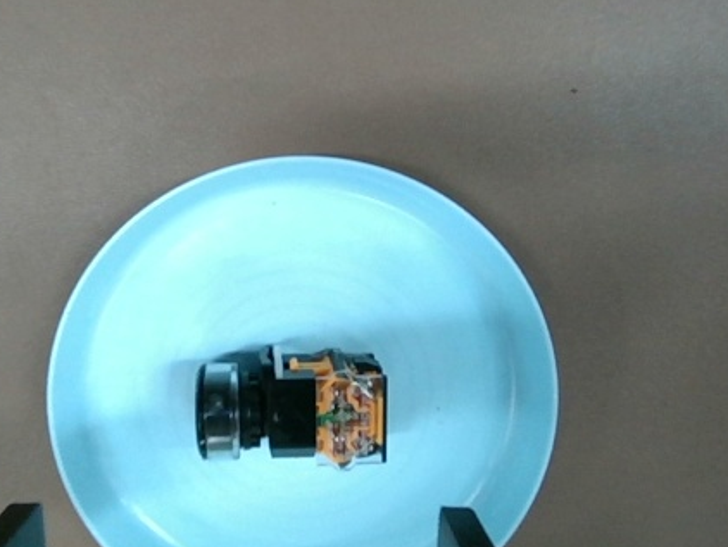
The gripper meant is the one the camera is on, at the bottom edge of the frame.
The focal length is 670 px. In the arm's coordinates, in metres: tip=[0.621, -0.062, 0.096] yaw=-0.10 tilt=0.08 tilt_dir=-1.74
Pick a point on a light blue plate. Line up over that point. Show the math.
Light blue plate: pixel (294, 257)
Where the gripper would land: (254, 435)
Gap right in the image ≈ 0.015 m
Gap up in the image ≈ 0.060 m
Image right, in the arm's axes = (cos(yaw), sin(yaw)) = (cos(-0.10), sin(-0.10)) = (0.995, -0.100)
Image up, in the arm's axes = (-sin(yaw), cos(yaw)) = (0.100, 0.995)
Move = gap right · image right + gap up · image up = 0.015 · (0.995, -0.100) + 0.060 · (0.100, 0.995) = (0.021, 0.058) m
New position = tip + move = (0.621, -0.062) + (0.021, 0.058) = (0.642, -0.004) m
Distance to move = √(0.021² + 0.058²) = 0.062 m
Lined up already (within 0.02 m)? 0.062 ≥ 0.02, so no
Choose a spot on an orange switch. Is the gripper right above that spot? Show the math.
Orange switch: pixel (294, 406)
Where the gripper would land: (254, 435)
Gap right in the image ≈ 0.014 m
Gap up in the image ≈ 0.011 m
Image right, in the arm's axes = (cos(yaw), sin(yaw)) = (cos(-0.10), sin(-0.10)) = (0.995, -0.100)
Image up, in the arm's axes = (-sin(yaw), cos(yaw)) = (0.100, 0.995)
Move = gap right · image right + gap up · image up = 0.014 · (0.995, -0.100) + 0.011 · (0.100, 0.995) = (0.015, 0.010) m
New position = tip + move = (0.621, -0.062) + (0.015, 0.010) = (0.636, -0.052) m
Distance to move = √(0.015² + 0.010²) = 0.018 m
Lined up (within 0.02 m)? 0.018 < 0.02, so yes
